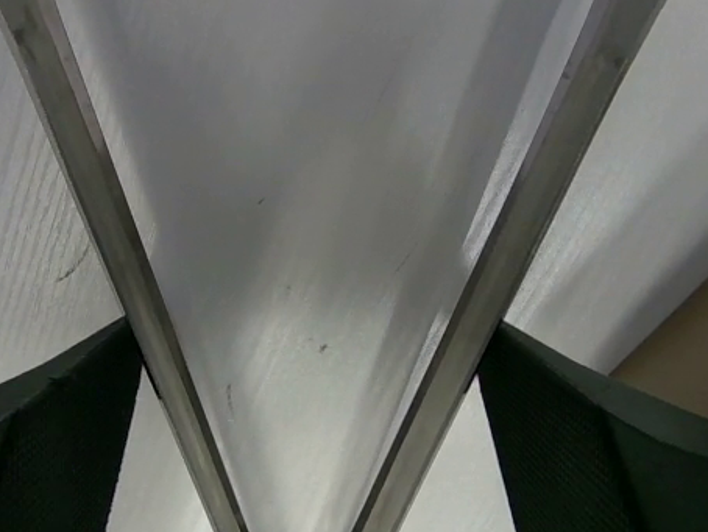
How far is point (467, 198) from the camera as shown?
0.143 meters

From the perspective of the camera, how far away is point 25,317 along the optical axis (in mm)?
145

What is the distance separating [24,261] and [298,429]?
0.082 metres

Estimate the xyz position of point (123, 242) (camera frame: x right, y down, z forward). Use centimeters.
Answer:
(-5.3, -0.5, 13.9)

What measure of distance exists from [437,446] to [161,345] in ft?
0.269

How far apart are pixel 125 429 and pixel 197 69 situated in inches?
3.04

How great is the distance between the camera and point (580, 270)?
15.5 centimetres

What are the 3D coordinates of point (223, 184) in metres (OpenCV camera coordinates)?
(-0.029, -0.018, 0.136)

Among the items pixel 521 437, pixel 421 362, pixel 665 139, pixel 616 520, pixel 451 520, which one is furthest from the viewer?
pixel 451 520

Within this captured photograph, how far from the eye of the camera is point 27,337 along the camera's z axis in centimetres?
14.8

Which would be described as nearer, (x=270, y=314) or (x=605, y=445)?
(x=605, y=445)

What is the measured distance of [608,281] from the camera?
0.514ft

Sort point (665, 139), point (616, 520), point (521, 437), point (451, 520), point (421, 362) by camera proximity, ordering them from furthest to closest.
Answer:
point (451, 520) > point (421, 362) > point (665, 139) > point (521, 437) > point (616, 520)

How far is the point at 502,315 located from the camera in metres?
0.158

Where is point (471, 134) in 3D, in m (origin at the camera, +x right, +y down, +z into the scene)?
(0.026, -0.029, 0.137)

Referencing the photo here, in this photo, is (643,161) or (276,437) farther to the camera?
(276,437)

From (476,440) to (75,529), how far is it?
11.1 cm

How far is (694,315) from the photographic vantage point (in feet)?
0.515

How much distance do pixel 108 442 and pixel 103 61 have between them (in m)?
0.077

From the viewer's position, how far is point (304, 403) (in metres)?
0.164

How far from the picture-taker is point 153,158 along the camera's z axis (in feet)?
0.434

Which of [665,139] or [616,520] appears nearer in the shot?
[616,520]

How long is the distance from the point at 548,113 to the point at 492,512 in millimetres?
121
